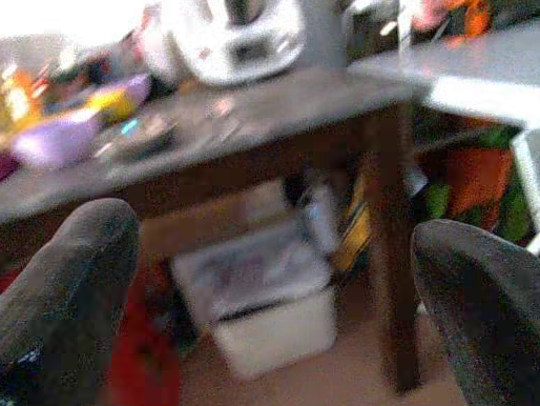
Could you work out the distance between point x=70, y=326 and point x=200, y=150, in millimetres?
543 mm

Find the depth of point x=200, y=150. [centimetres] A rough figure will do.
59 cm

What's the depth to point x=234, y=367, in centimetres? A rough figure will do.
105 cm

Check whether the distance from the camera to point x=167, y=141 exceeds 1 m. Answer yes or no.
No

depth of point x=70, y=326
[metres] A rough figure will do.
0.06 m

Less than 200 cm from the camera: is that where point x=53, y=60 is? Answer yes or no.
Yes

